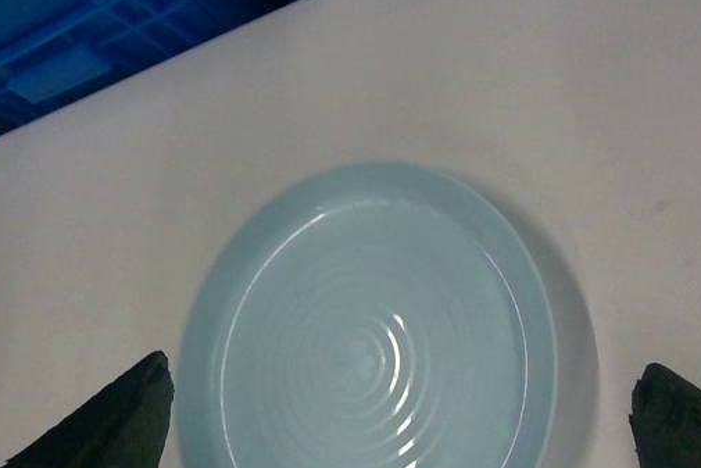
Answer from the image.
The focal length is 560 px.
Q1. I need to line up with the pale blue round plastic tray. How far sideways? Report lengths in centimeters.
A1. Left: 0.3 centimeters.

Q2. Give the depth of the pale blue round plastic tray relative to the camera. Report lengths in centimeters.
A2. 24.9 centimeters.

